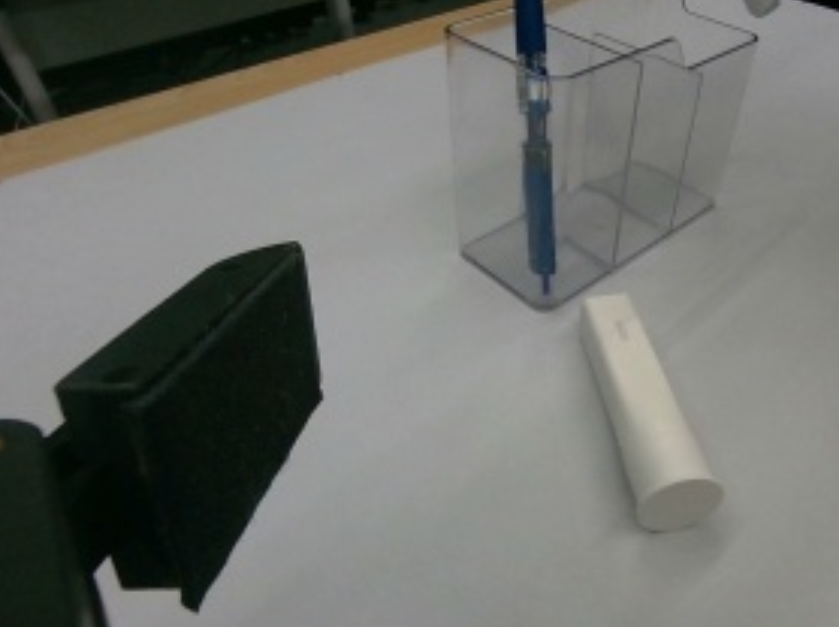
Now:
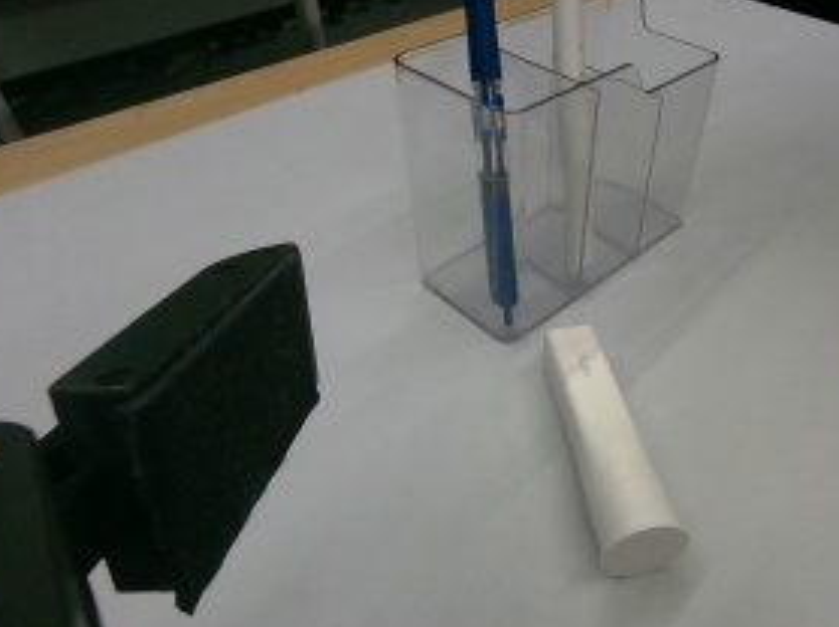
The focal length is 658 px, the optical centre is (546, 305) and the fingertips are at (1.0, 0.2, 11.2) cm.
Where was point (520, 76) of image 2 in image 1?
[564, 50]
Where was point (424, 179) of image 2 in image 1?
[467, 151]
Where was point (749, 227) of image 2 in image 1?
[780, 211]
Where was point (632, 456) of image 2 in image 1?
[667, 414]
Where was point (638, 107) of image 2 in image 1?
[679, 82]
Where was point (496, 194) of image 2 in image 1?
[539, 164]
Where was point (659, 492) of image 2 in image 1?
[694, 448]
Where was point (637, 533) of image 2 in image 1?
[673, 485]
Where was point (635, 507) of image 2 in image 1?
[670, 461]
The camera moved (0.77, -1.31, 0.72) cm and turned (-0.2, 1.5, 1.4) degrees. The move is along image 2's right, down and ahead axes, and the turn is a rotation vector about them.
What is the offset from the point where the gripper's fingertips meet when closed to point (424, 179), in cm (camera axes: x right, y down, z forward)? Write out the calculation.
In image 1: (467, 151)
Lens distortion: small
Corrected for the turn = (467, 151) rotated by (0.2, -1.5, -1.4) degrees = (446, 150)
Parallax in y = 150 − 179 = -29 px
Pixels from centre = 150 − 305 = -155 px
Depth = (focal length × move down − pixels from centre × move ahead) ÷ parallax = (658 × (-1.31) − (-155) × 0.72) ÷ (-29) = (-861.98 − (-111.6)) ÷ (-29) = -750.38 ÷ (-29) = 25.9 cm
Right of the camera = (x − centre x) × depth ÷ focal length = (424 − 546) × 25.9 ÷ 658 = -4.8 cm
Down from the camera = (y − centre y) × depth ÷ focal length = (179 − 305) × 25.9 ÷ 658 = -5.0 cm
Offset = (right, down, depth) − fingertips = (-4.8, -5.0, 25.9) − (1.0, 0.2, 11.2) = (-5.8, -5.2, 14.7) cm
Between the fingers? no
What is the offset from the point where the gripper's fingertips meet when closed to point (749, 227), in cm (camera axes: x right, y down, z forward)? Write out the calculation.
In image 1: (780, 211)
Lens distortion: small
Corrected for the turn = (780, 211) rotated by (0.2, -1.5, -1.4) degrees = (759, 204)
Parallax in y = 204 − 227 = -23 px
Pixels from centre = 204 − 305 = -101 px
Depth = (focal length × move down − pixels from centre × move ahead) ÷ parallax = (658 × (-1.31) − (-101) × 0.72) ÷ (-23) = (-861.98 − (-72.72)) ÷ (-23) = -789.26 ÷ (-23) = 34.3 cm
Right of the camera = (x − centre x) × depth ÷ focal length = (749 − 546) × 34.3 ÷ 658 = 10.6 cm
Down from the camera = (y − centre y) × depth ÷ focal length = (227 − 305) × 34.3 ÷ 658 = -4.1 cm
Offset = (right, down, depth) − fingertips = (10.6, -4.1, 34.3) − (1.0, 0.2, 11.2) = (9.6, -4.3, 23.1) cm
Between the fingers? no
